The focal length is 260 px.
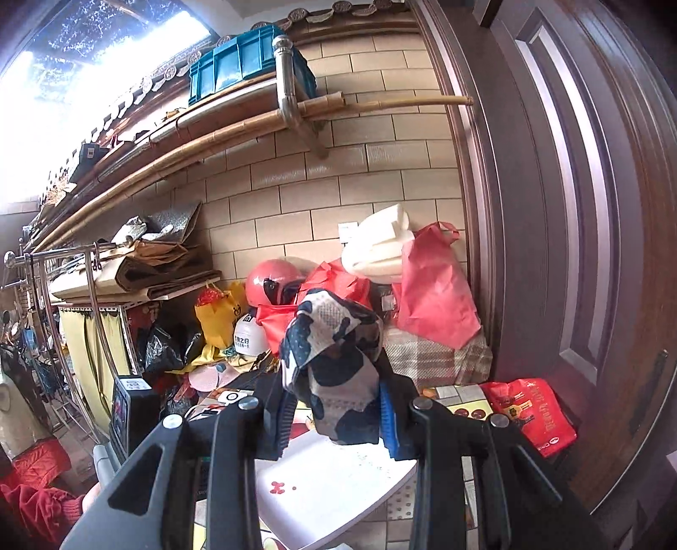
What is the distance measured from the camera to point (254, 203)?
1.115 m

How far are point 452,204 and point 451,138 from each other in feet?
0.998

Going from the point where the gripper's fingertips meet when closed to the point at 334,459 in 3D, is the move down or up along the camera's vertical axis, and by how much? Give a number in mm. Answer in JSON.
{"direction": "down", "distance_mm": 341}

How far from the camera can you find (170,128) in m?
0.633

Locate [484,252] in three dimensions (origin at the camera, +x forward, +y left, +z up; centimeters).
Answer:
(76.0, -49.4, 11.4)

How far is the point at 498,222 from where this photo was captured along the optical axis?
0.660 meters

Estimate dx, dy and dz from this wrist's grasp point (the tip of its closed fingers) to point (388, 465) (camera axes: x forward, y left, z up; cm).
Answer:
(31.4, -10.8, -33.4)

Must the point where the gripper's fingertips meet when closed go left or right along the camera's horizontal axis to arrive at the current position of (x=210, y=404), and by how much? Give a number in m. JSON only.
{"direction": "left", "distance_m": 0.394}

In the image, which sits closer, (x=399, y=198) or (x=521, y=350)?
(x=521, y=350)

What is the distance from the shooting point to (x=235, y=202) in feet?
3.701

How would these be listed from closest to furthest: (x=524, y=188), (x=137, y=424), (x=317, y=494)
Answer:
(x=137, y=424)
(x=317, y=494)
(x=524, y=188)

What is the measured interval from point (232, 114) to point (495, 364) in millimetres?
1168

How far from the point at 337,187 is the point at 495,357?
893 mm

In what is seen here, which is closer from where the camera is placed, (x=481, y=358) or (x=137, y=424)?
(x=137, y=424)

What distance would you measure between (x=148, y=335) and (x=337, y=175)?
3.702 feet

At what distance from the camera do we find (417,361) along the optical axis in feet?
2.488

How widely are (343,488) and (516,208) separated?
2.736ft

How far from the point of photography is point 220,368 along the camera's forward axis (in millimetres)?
918

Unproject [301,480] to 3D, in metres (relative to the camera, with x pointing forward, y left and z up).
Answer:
(0.427, 0.069, -0.397)

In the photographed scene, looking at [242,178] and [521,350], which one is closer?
[521,350]

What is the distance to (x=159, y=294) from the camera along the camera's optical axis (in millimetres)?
794

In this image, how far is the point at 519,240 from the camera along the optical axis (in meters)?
0.623

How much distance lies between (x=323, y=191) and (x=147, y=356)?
1.085 meters

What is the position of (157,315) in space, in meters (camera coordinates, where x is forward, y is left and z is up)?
(1.060, 0.871, -0.141)

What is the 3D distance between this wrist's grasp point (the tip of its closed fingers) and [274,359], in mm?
893

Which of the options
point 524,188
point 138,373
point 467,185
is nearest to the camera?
point 524,188

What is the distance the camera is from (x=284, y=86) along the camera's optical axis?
0.535 meters
